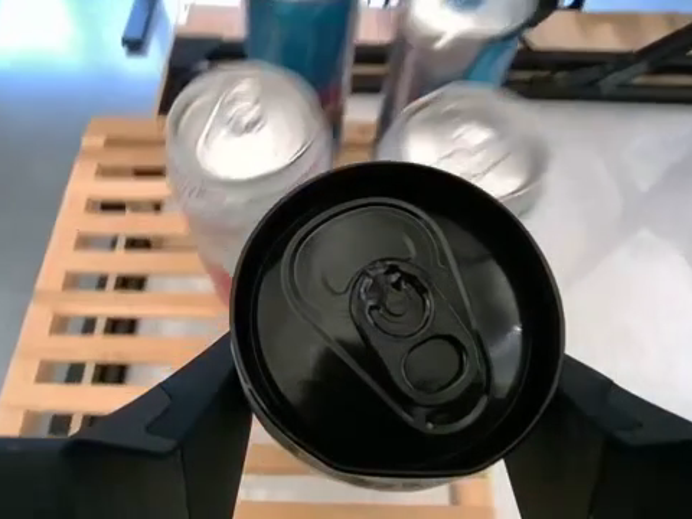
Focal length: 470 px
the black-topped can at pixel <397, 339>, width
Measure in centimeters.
about 5 centimeters
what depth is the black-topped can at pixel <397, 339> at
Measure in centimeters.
about 7 centimeters
